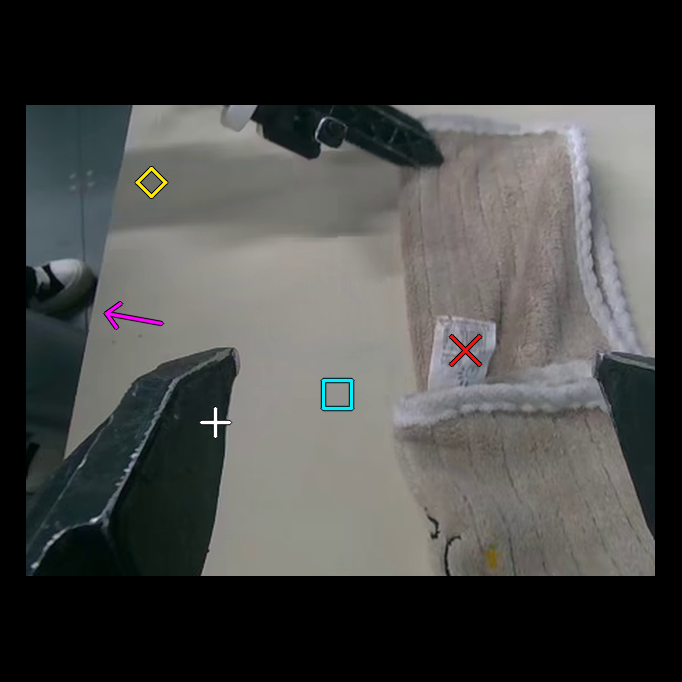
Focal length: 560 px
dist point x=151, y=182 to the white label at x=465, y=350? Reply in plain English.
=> Around 20.4 cm.
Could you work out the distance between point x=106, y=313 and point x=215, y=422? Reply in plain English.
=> roughly 21.0 cm
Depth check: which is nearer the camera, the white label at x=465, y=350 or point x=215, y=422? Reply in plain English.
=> That would be point x=215, y=422.
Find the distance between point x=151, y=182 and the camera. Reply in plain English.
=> 32.4 cm, roughly.
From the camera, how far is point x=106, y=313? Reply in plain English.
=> It's roughly 27.8 cm from the lens.
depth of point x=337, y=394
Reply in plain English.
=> Point x=337, y=394 sits about 24.9 cm away.
